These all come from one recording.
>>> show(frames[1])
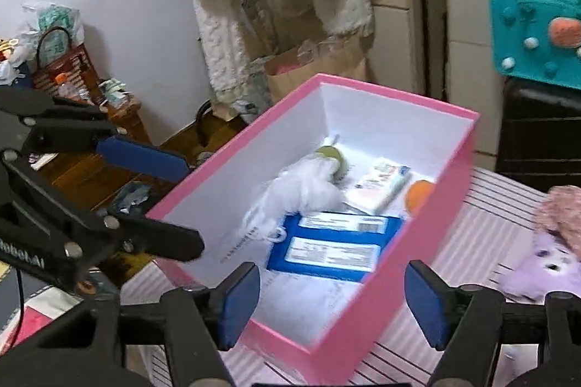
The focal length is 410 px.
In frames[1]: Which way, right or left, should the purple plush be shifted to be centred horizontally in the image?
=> Left.
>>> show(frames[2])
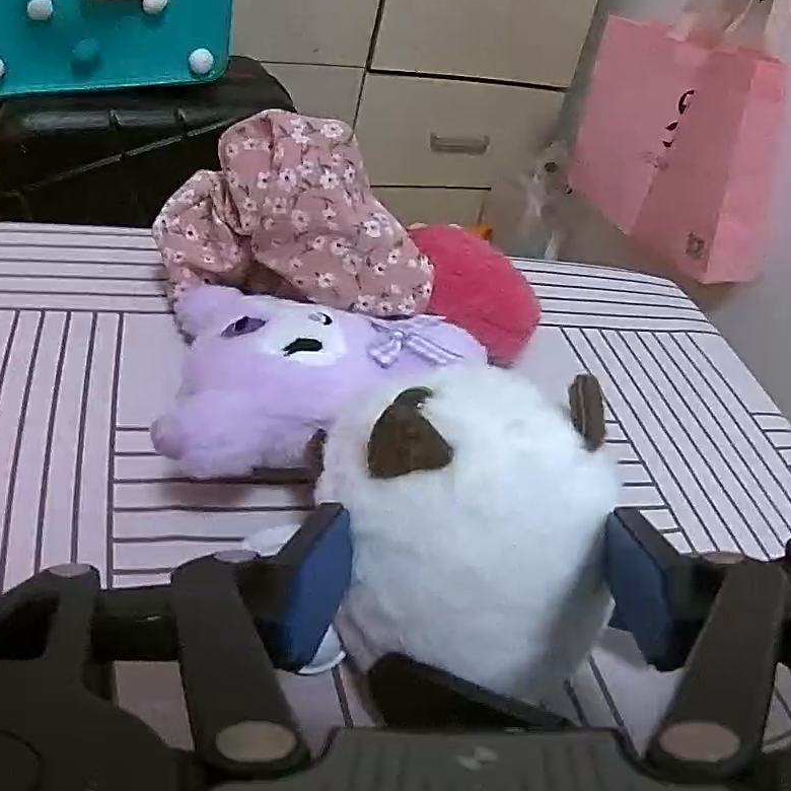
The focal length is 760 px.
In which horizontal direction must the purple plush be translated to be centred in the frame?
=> Right.
